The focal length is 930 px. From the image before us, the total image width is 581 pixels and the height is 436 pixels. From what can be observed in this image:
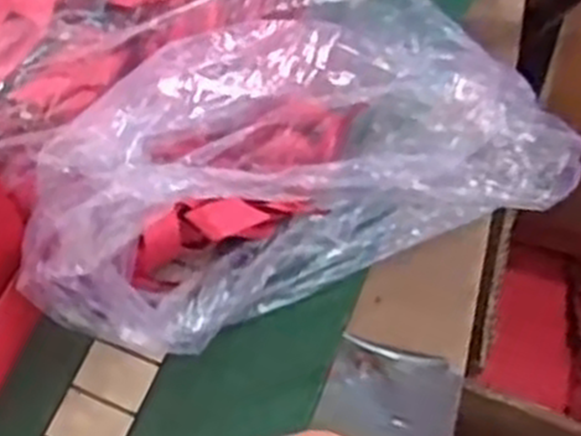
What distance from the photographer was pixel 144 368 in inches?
19.84

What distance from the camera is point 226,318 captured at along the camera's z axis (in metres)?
0.516

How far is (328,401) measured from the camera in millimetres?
520

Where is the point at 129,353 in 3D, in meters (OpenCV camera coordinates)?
(-0.089, 0.074, 0.504)

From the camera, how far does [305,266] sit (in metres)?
0.542

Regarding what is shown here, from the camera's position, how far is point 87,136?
43.8 cm

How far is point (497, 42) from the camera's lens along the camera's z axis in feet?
2.137

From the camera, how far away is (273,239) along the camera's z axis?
52.9 centimetres

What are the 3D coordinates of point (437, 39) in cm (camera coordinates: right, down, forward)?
(8.5, -10.9, 58.4)

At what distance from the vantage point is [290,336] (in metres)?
0.536

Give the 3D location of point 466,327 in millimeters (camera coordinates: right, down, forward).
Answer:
(91, 59, 541)

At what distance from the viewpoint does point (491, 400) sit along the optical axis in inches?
24.67
